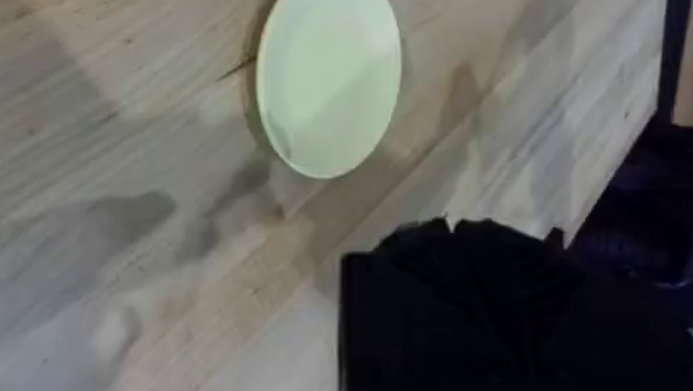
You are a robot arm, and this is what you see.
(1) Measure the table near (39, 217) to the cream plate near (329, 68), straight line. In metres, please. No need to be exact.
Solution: about 0.16 metres
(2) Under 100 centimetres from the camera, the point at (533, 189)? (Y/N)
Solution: Y
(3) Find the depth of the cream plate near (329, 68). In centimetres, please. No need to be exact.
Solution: about 30 centimetres
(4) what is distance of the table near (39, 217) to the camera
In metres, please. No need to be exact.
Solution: about 0.20 metres
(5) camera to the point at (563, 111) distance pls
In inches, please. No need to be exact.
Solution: about 23 inches
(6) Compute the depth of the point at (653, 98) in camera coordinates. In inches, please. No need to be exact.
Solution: about 34 inches
